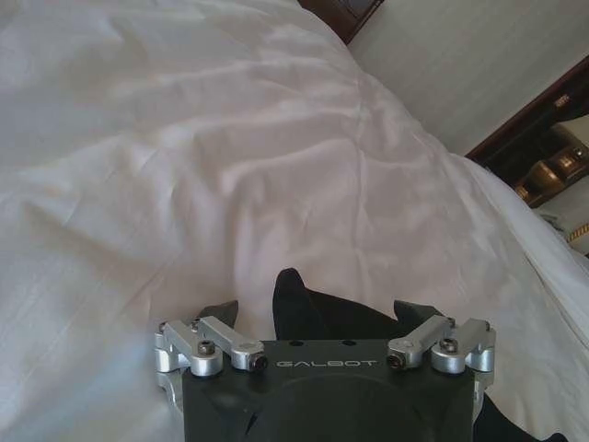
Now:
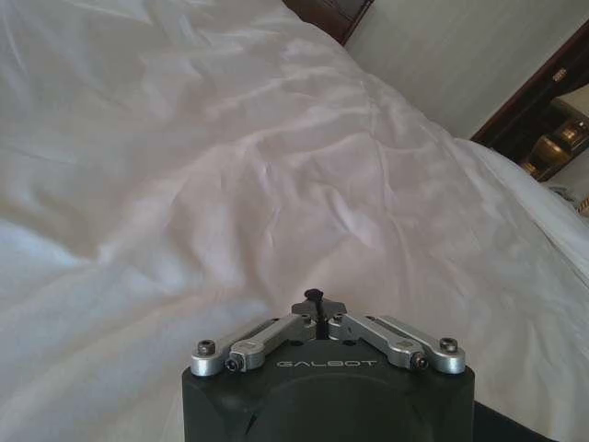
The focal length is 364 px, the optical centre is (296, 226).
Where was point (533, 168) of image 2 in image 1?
[525, 193]
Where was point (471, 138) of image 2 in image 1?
[467, 154]
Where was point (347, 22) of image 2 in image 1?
[354, 20]
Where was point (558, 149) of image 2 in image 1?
[553, 176]
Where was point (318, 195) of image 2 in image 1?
[256, 222]
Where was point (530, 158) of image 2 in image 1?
[524, 182]
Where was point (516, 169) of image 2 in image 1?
[511, 195]
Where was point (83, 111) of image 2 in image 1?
out of view
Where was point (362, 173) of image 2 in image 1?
[331, 191]
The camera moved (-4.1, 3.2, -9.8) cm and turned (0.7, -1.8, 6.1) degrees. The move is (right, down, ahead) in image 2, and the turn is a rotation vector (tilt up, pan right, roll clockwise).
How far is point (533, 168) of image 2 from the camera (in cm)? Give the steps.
Same point in image 1: (525, 193)
Lens distortion: small
Without the rotation = (525, 193) rotated by (-0.7, 1.8, -6.1) degrees = (536, 172)
Disparity in y = 172 - 168 = 4 px, too small to triangulate
Depth ~ 225.9 cm
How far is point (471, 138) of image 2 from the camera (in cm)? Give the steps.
Same point in image 1: (467, 154)
Lens distortion: small
Without the rotation = (467, 154) rotated by (-0.7, 1.8, -6.1) degrees = (472, 139)
Disparity in x = 472 - 471 = 1 px, too small to triangulate
Depth ~ 340.6 cm
